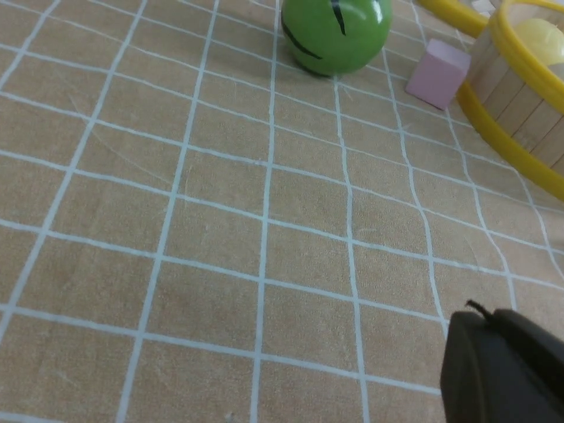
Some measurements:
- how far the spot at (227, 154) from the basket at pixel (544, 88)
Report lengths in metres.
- 0.231 metres.
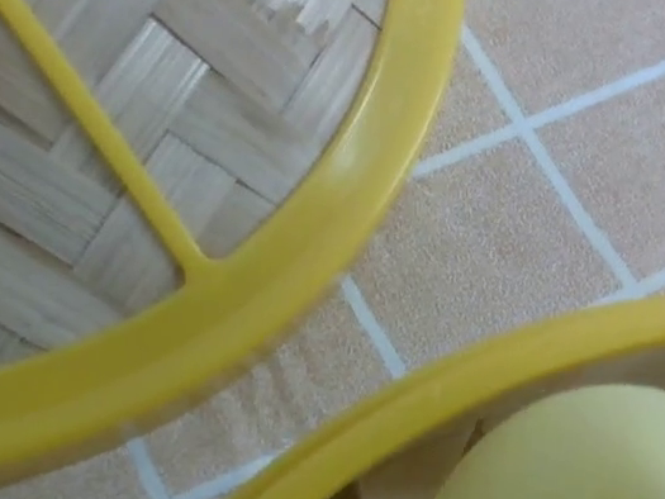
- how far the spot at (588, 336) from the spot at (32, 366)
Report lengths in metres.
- 0.084 metres.
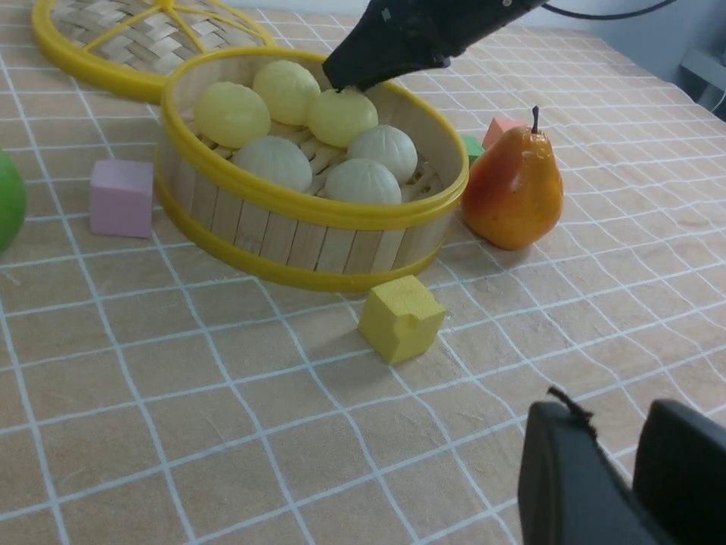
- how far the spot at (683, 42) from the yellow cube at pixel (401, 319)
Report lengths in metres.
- 1.163 metres.
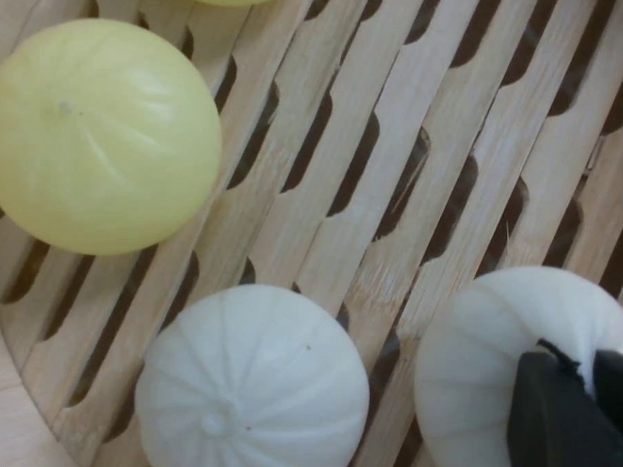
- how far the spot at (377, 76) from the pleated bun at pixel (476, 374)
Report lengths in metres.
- 0.088 metres.
